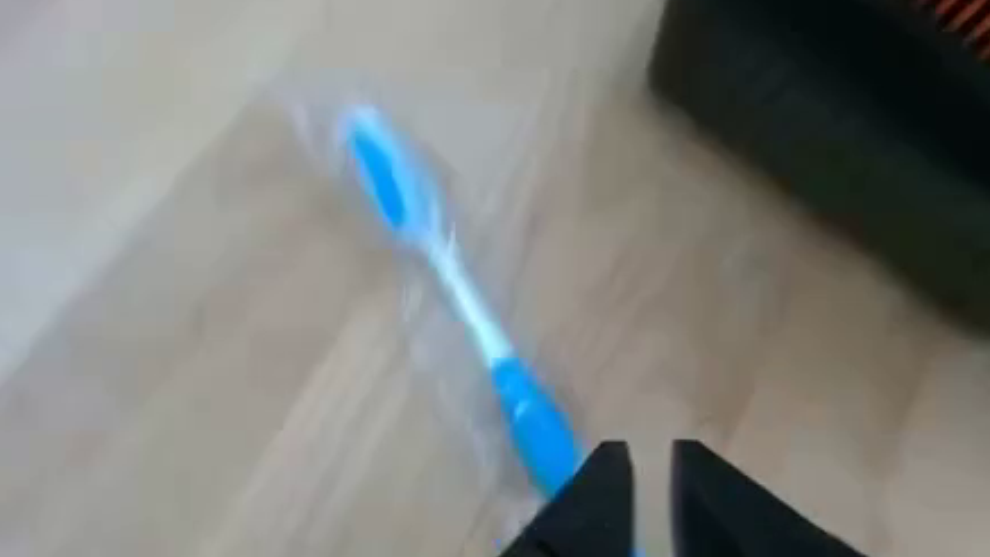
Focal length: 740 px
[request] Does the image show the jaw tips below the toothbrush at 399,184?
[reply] Yes
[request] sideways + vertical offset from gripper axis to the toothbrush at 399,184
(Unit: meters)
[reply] Left by 0.053 meters / up by 0.030 meters
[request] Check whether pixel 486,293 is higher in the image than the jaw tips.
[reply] Yes
